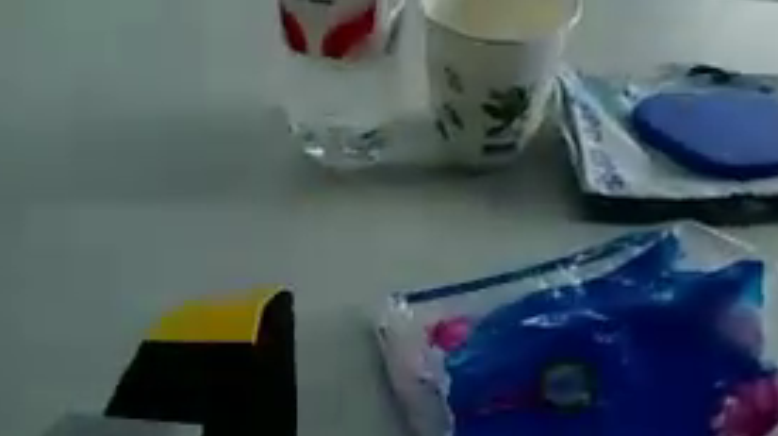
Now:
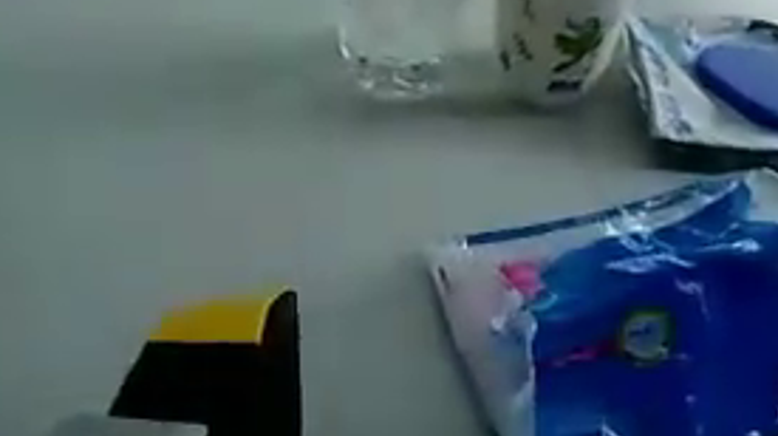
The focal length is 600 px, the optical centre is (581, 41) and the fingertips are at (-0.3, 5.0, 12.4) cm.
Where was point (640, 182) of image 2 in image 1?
[573, 236]
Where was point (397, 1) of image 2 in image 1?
[333, 80]
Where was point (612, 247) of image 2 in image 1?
[540, 301]
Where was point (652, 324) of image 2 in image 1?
[569, 374]
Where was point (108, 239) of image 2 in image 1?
[85, 299]
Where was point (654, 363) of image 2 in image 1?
[575, 410]
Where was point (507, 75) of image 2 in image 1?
[444, 140]
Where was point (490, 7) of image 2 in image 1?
[422, 78]
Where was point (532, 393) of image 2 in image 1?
out of view
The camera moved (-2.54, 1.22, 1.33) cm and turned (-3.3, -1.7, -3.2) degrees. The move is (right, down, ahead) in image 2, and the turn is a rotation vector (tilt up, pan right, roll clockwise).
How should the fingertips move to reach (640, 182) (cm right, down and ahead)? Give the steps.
In image 1: (573, 236)
Lens distortion: small
With the camera's turn undone = (573, 236) rotated by (3.3, 1.7, 3.2) degrees = (581, 198)
Disparity in x = 581 − 640 = -59 px
Pixels from centre = 581 − 581 = 0 px
Depth = (focal length × move right − pixels from centre × move ahead) ÷ disparity = (600 × (-2.54) − 0 × 1.33) ÷ (-59) = (-1524 − 0) ÷ (-59) = -1524 ÷ (-59) = 25.8 cm
Right of the camera ≈ 2.6 cm
Down from the camera ≈ 6.2 cm
Offset = (right, down, depth) − fingertips = (2.6, 6.2, 25.8) − (-0.3, 5.0, 12.4) = (2.9, 1.2, 13.4) cm
Would closing now pinch that exact spot? no
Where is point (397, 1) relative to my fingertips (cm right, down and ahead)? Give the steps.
In image 1: (333, 80)
Lens distortion: too large to triangulate
Depth ≈ 22.2 cm
Right of the camera ≈ -7.0 cm
Down from the camera ≈ -1.5 cm
Offset = (right, down, depth) − fingertips = (-7.0, -1.5, 22.2) − (-0.3, 5.0, 12.4) = (-6.7, -6.5, 9.8) cm
Would closing now pinch that exact spot? no
